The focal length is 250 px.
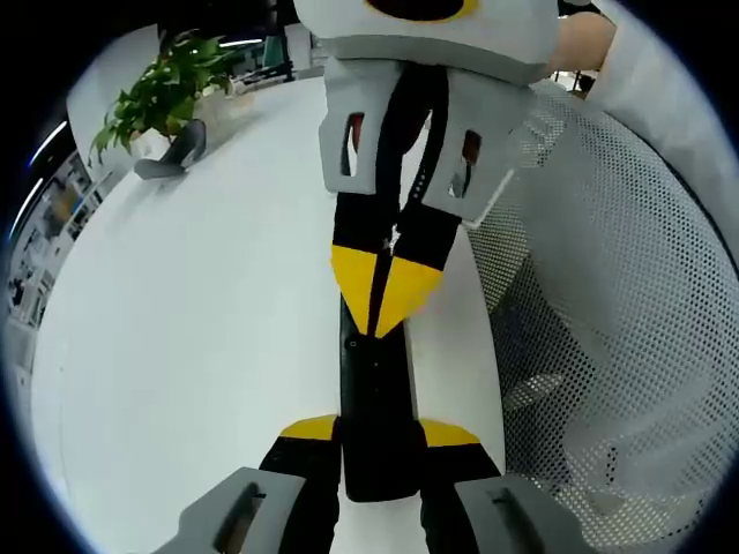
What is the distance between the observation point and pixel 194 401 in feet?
0.405

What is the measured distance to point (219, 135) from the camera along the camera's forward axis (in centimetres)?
36.4

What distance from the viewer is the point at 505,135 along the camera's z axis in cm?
6.9

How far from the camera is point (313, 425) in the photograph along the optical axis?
0.092m

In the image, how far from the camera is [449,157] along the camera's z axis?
0.259ft

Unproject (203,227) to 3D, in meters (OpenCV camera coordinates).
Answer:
(-0.202, -0.078, 0.213)

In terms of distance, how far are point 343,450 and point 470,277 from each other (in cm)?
14.7

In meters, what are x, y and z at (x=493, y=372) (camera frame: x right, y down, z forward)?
(0.071, 0.048, 0.141)

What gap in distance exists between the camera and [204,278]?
17.7 centimetres

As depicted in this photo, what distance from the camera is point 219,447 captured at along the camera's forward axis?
0.110 meters

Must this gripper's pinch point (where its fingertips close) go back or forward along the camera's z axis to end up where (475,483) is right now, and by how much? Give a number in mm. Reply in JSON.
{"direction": "back", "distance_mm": 70}

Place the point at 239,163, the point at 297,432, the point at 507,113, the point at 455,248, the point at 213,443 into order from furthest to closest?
the point at 239,163
the point at 455,248
the point at 213,443
the point at 297,432
the point at 507,113

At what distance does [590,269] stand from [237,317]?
0.895 ft

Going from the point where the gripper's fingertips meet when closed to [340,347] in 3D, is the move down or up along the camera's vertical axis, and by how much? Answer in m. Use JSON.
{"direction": "up", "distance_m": 0.021}

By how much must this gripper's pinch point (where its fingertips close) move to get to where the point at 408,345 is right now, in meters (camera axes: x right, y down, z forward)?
(0.018, -0.021, 0.023)

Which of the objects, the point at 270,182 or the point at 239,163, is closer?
the point at 270,182

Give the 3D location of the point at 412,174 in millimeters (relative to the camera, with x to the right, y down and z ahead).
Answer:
(34, -139, 252)

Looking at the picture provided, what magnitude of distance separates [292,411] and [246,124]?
647 millimetres

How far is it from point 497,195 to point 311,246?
0.152 m

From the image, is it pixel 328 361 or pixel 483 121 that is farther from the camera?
pixel 328 361

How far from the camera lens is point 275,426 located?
4.81 inches

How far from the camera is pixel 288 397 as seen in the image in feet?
0.433

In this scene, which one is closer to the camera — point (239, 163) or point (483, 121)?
point (483, 121)

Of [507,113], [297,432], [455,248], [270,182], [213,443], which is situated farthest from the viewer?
[270,182]

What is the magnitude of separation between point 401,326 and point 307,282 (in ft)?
0.255

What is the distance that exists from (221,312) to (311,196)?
0.474 feet

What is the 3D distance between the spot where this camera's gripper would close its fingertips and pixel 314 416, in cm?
4.2
